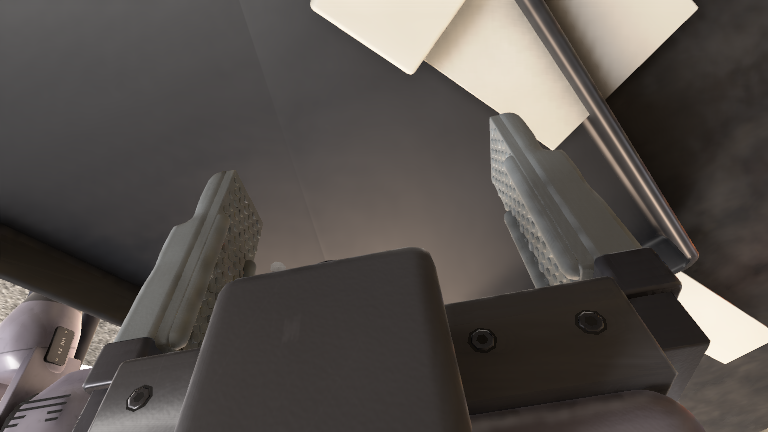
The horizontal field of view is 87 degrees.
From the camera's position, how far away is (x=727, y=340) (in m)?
0.417

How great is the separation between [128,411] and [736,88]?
0.357m

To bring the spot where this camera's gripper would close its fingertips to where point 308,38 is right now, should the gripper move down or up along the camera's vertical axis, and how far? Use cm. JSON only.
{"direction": "up", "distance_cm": 8.1}

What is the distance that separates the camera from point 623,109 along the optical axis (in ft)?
0.882

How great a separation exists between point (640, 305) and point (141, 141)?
274mm

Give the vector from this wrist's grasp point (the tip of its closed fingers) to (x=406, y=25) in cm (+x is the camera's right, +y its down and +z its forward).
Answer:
(1.7, -7.4, 3.5)

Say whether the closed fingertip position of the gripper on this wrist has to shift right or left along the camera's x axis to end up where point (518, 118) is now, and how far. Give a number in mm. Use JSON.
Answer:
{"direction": "right", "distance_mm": 53}

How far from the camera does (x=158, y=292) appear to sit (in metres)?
0.106

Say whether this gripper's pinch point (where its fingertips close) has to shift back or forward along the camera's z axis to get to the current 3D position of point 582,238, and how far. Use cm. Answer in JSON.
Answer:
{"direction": "back", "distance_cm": 6.5}

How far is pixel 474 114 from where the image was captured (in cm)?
25.6

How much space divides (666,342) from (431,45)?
168mm

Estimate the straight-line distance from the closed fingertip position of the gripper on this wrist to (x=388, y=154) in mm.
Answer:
115

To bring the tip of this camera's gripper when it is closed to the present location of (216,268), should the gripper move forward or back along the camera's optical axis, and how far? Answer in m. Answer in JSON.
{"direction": "back", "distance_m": 0.034}

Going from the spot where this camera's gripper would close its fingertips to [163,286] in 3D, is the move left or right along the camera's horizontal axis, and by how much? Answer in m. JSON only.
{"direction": "left", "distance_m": 0.052}

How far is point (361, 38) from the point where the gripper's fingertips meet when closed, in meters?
0.079

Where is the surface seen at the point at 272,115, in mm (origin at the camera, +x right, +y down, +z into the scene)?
(-68, -61, 247)

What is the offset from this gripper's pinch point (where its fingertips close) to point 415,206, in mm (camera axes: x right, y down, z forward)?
(30, 9, 141)

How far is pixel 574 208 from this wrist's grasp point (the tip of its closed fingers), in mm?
80

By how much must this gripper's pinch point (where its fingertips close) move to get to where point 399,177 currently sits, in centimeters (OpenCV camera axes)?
(1.7, -1.0, 12.4)

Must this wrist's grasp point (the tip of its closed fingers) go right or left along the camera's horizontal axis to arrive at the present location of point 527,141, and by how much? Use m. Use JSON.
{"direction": "right", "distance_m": 0.052}
